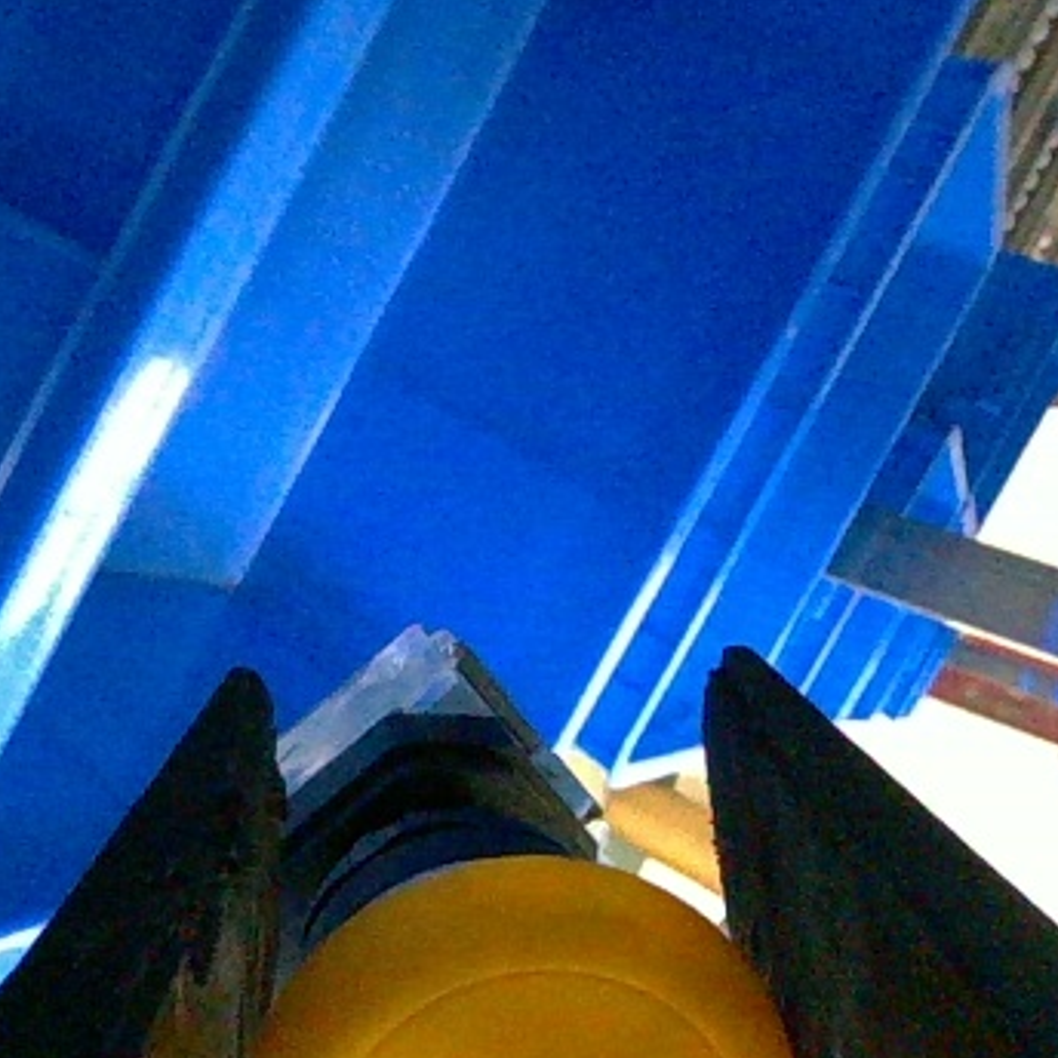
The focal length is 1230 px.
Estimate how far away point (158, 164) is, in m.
0.193
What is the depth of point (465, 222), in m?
0.533
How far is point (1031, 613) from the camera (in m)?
0.902
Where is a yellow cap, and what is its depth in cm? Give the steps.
Pixel: (509, 1004)
Edge pixels: (278, 1004), (770, 1004)
Size in pixels = 770 − 278 = 492 px
Physical size ≈ 3.1 cm
Depth = focal length × physical size ÷ size in pixels = 1230 × 3.1 ÷ 492 = 7.8 cm
